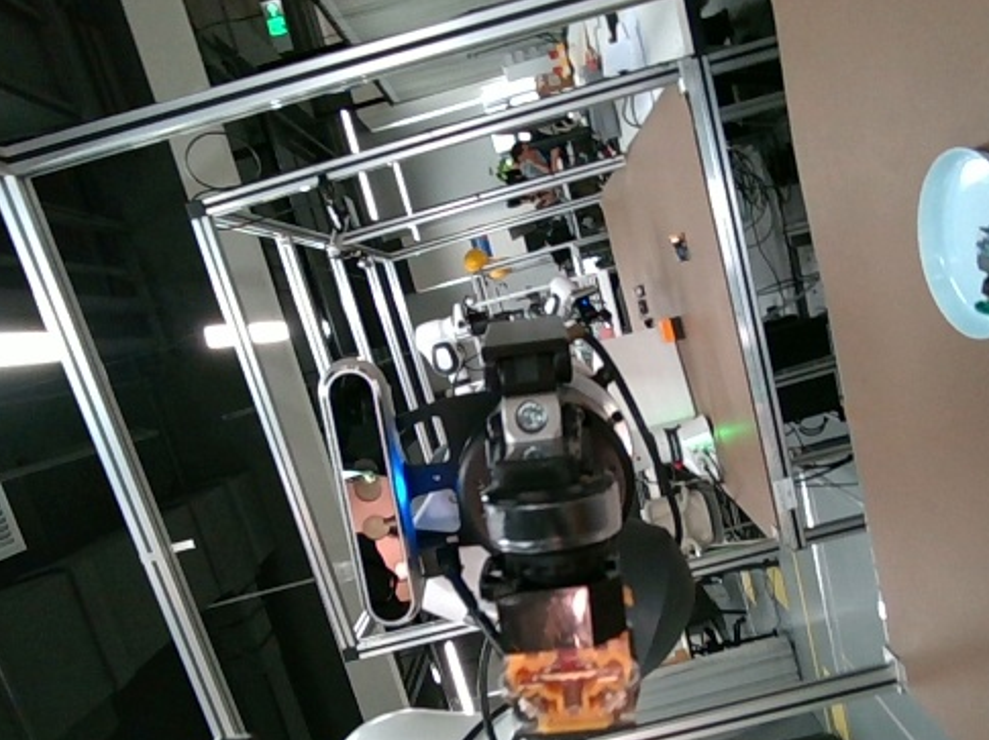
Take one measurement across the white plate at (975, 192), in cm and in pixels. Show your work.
Actual span ≈ 17.6 cm
Opposite edges: (977, 149), (977, 337)
Apparent span = 337 − 149 = 188 px
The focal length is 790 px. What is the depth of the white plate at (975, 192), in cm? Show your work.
Distance from the camera = focal length × actual span ÷ apparent span = 790 × 17.6 ÷ 188 = 74.0 cm
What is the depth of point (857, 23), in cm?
89.8
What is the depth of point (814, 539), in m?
1.977
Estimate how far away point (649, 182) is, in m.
2.505
